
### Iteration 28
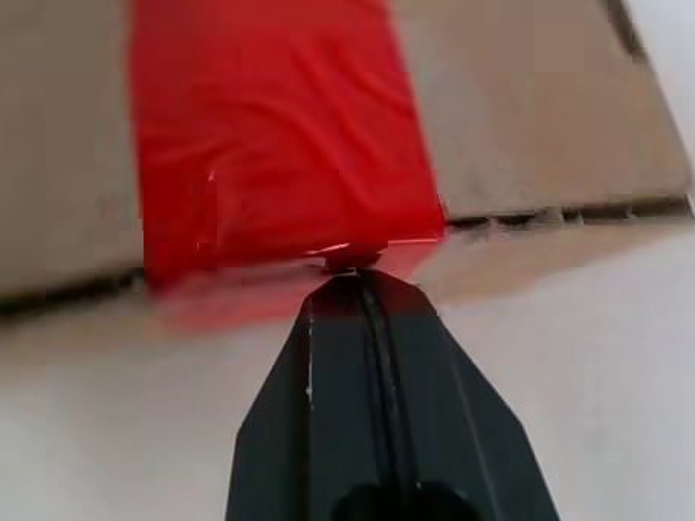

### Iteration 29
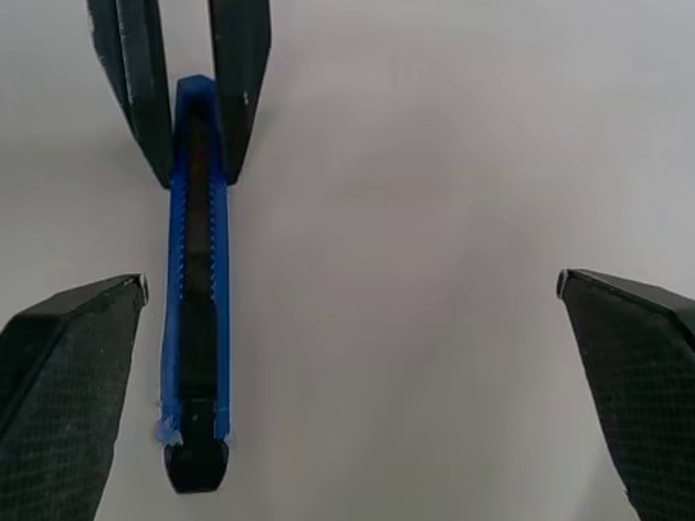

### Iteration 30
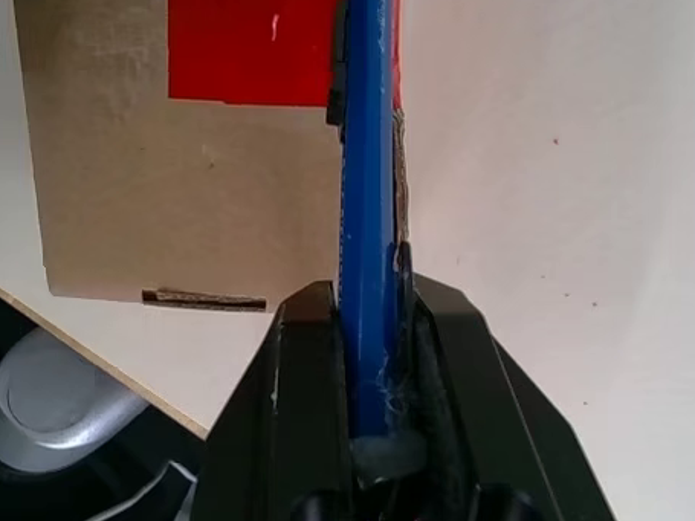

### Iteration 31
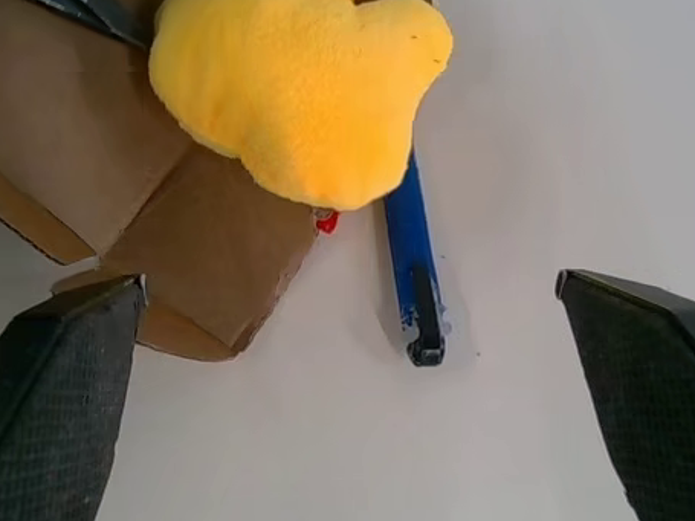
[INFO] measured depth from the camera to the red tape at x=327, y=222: 0.218 meters
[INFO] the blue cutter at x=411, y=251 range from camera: 0.218 meters
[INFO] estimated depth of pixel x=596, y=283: 0.096 meters
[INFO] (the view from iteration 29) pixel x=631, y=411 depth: 0.082 meters
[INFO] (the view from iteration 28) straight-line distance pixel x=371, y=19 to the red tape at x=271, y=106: 0.024 meters
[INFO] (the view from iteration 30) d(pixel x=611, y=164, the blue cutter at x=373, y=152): 0.141 meters
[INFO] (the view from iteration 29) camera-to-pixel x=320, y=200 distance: 0.175 meters
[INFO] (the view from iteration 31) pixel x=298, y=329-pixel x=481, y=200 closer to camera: pixel x=298, y=329
